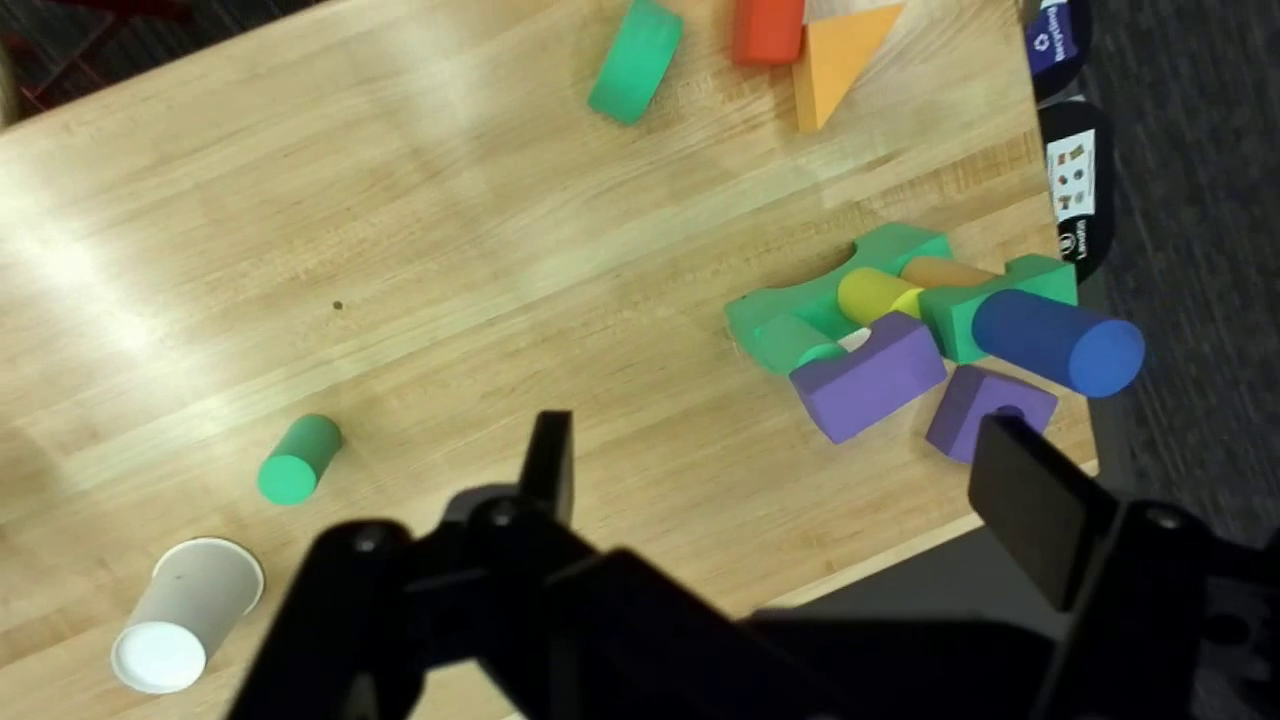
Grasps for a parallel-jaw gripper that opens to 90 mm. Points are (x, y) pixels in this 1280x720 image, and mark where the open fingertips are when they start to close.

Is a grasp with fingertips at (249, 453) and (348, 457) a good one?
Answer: Yes

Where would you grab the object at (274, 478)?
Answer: [[257, 441], [337, 478]]

